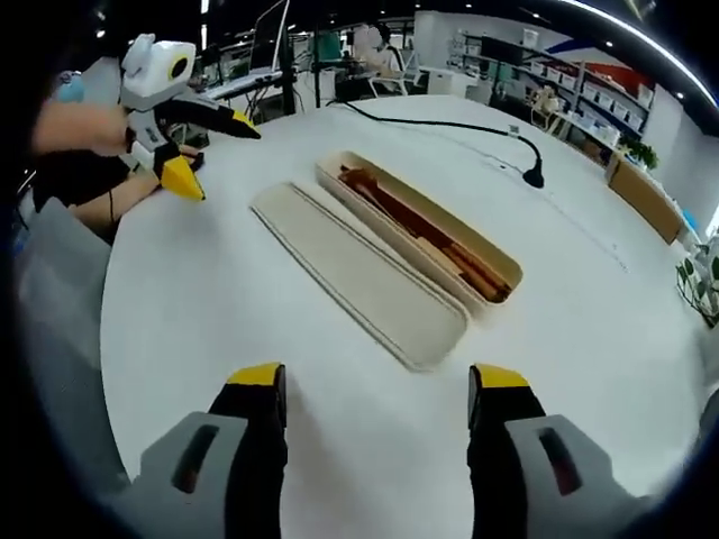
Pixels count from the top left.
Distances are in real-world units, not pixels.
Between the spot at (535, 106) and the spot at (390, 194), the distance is 4.450 m.
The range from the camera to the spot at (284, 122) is 0.453 m.
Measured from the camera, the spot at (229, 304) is 0.160 m away.
